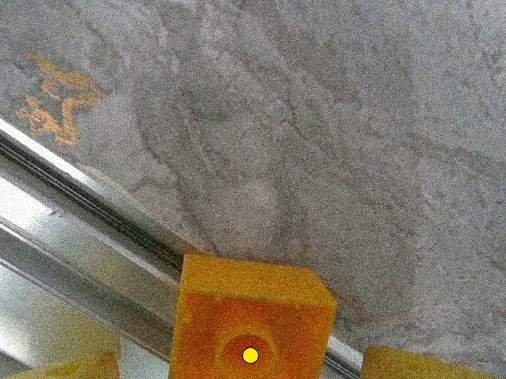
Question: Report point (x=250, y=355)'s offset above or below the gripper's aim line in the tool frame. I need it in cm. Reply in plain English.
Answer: About 0.9cm up.

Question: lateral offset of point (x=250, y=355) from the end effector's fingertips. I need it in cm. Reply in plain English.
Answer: 0.2cm right.

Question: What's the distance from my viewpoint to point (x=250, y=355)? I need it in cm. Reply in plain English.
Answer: Its depth is about 8.5cm.

